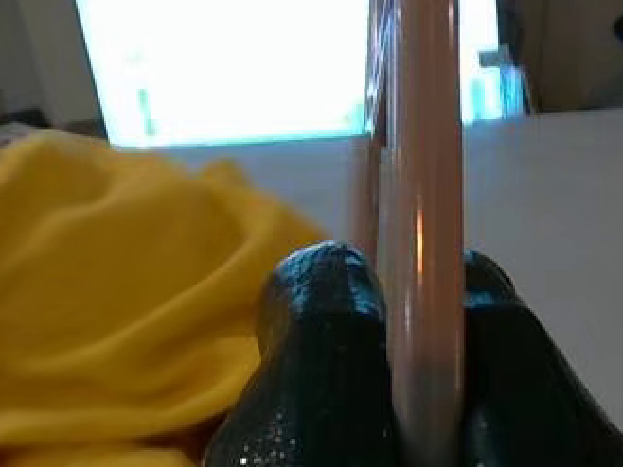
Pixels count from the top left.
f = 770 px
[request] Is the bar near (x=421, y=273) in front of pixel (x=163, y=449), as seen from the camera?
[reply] Yes.
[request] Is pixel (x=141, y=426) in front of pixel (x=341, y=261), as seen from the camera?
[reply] No.
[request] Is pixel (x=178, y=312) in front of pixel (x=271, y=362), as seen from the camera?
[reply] No.
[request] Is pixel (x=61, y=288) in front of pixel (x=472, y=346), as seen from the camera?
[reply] No.
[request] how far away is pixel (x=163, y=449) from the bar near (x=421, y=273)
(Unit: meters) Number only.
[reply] 0.148
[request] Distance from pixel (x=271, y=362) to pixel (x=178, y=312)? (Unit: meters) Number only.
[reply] 0.155
